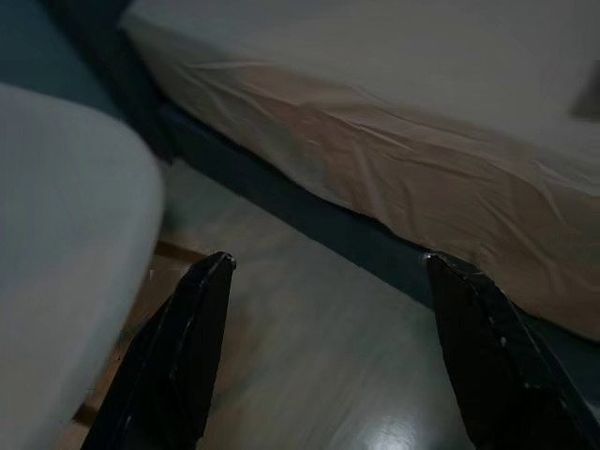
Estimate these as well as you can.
Is the spot at pixel x=313, y=91 more remote from the camera than the spot at pixel x=245, y=367? Reply YES or NO.
Answer: NO
Looking at this photo, what's the depth of the spot at pixel x=419, y=228? A rough figure will do. Answer in a sentence.
Answer: The camera sees the spot at pixel x=419, y=228 at a depth of 22 inches.
how far away is the spot at pixel x=445, y=197 from the camera in this shot
A rough figure will do. Answer in a sentence.
Answer: The camera sees the spot at pixel x=445, y=197 at a depth of 19 inches.
What's the distance to the spot at pixel x=585, y=158 from the camera position? A rough figure will do. Answer in a sentence.
Answer: Looking through the camera, the spot at pixel x=585, y=158 is about 15 inches away.
Which one's further back, the spot at pixel x=441, y=190 or the spot at pixel x=346, y=413? Answer in a sentence.
Answer: Of the two, the spot at pixel x=441, y=190 and the spot at pixel x=346, y=413, the farther is the spot at pixel x=346, y=413.
